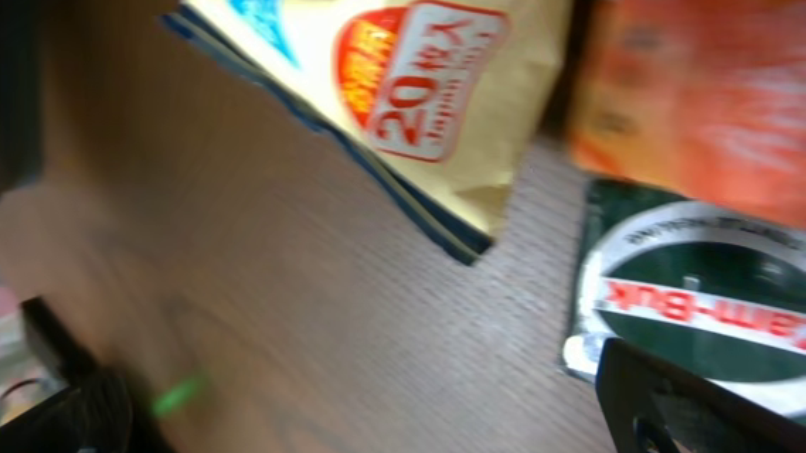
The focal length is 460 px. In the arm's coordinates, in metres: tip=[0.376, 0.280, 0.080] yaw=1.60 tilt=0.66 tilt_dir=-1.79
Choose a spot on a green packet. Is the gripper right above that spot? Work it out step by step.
Green packet: pixel (690, 288)
Spot straight below the gripper: (500, 268)
Error right in the image ≈ 0.053 m
Error up in the image ≈ 0.015 m (measured in the arm's xy plane; from this camera angle, the point appears below the landing spot)
Image right, in the arm's axes = (cos(yaw), sin(yaw)) = (cos(1.60), sin(1.60)) = (-0.029, 1.000)
Image up, in the arm's axes = (-sin(yaw), cos(yaw)) = (-1.000, -0.029)
Move = error right · image right + error up · image up = 0.053 · (-0.029, 1.000) + 0.015 · (-1.000, -0.029) = (-0.017, 0.053) m
New position = tip + move = (0.376, 0.280) + (-0.017, 0.053) = (0.359, 0.333) m
Length of the move = √((-0.017)² + 0.053²) = 0.056 m
Lined up (within 0.02 m)? 0.056 ≥ 0.02, so no
